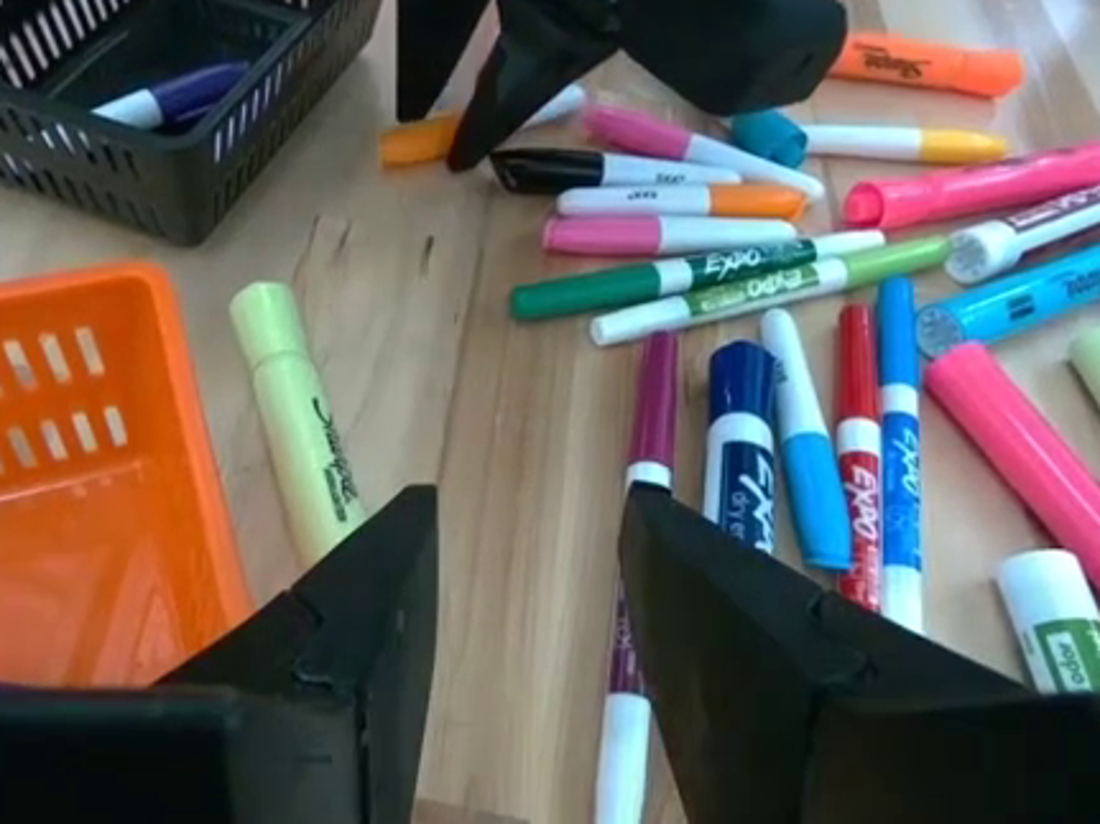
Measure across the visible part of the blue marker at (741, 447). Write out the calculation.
Physical size: about 1.6 cm
Edges: (708, 447), (772, 447)
Apparent size = 772 - 708 = 64 px
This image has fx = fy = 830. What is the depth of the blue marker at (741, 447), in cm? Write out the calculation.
Distance = focal length * physical size / apparent size = 830 * 1.6 / 64 = 20.8 cm
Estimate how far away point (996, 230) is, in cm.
27.2
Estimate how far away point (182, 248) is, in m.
0.250
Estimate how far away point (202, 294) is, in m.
0.241
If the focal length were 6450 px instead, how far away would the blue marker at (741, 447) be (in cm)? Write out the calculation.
Distance = focal length * physical size / apparent size = 6450 * 1.6 / 64 = 161.2 cm
